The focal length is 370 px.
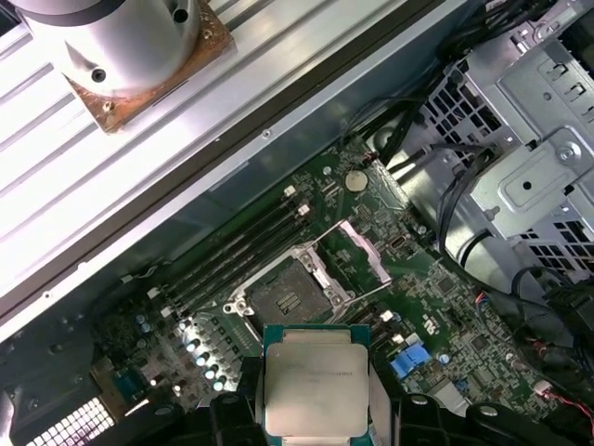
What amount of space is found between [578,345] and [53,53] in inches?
19.01

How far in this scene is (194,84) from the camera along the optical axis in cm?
36.6

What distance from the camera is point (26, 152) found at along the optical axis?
36.2 cm

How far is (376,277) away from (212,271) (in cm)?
14.7

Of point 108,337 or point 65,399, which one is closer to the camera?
point 65,399

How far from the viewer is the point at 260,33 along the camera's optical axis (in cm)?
36.8

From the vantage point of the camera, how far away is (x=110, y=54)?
30.6 cm

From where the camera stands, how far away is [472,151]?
308 mm

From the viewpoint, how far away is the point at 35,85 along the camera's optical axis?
0.368 meters

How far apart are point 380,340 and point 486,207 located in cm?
13.9

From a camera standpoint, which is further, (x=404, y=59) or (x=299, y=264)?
(x=299, y=264)

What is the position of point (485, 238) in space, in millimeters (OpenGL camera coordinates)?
(179, -11, -344)

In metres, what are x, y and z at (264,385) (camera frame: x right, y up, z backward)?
(-0.012, -0.065, -0.151)

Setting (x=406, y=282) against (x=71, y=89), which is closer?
(x=406, y=282)

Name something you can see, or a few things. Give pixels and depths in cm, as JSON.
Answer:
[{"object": "motherboard", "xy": [436, 308], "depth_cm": 32.7}, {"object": "cpu cover", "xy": [371, 256], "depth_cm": 27.7}]

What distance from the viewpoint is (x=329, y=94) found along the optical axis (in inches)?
7.41

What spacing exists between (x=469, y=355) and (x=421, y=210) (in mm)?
136

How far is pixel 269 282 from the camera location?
32.8 cm
